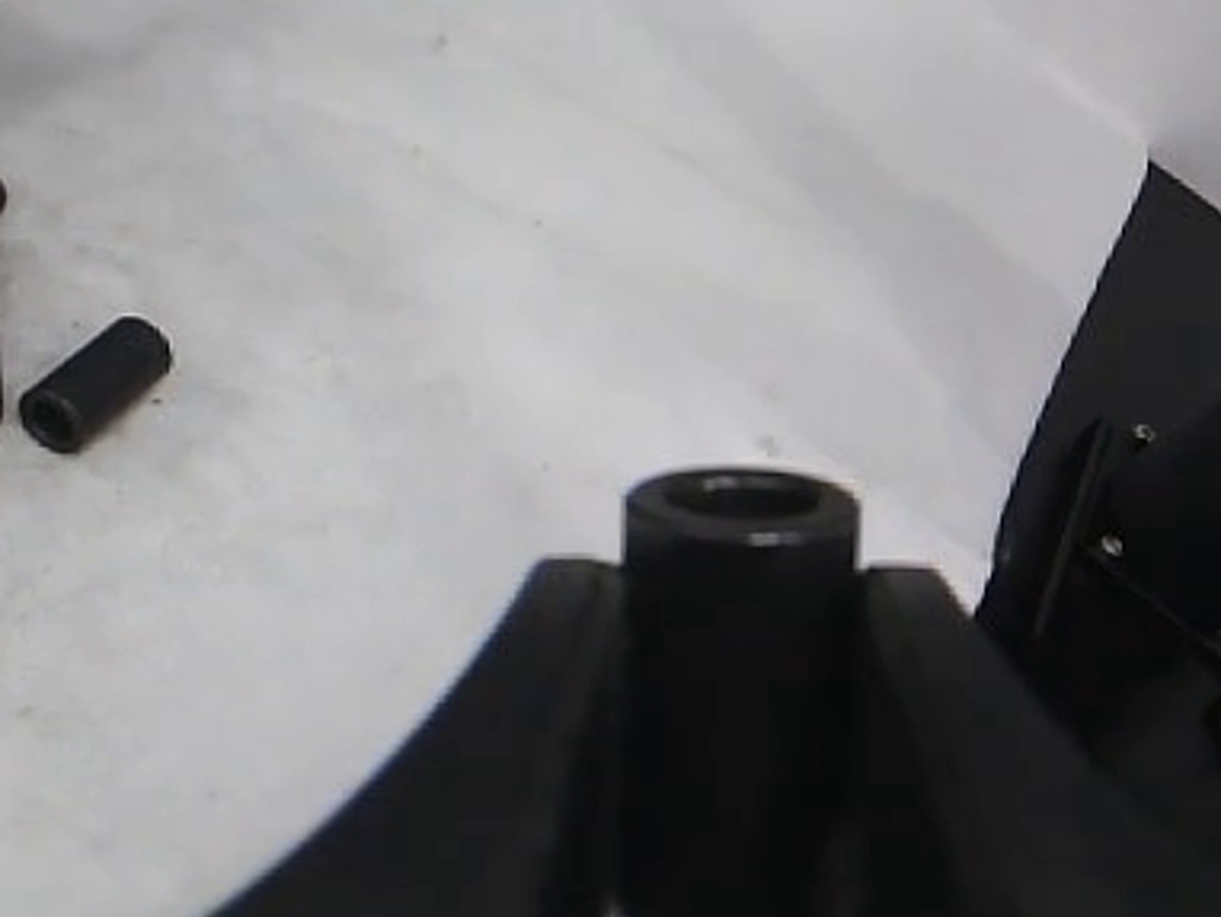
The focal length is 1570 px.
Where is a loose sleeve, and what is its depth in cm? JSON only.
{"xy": [94, 381], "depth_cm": 36.2}
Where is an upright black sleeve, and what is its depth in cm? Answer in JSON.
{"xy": [733, 723], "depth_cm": 10.7}
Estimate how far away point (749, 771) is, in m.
0.107
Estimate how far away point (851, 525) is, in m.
0.110
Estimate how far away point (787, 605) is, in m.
0.107
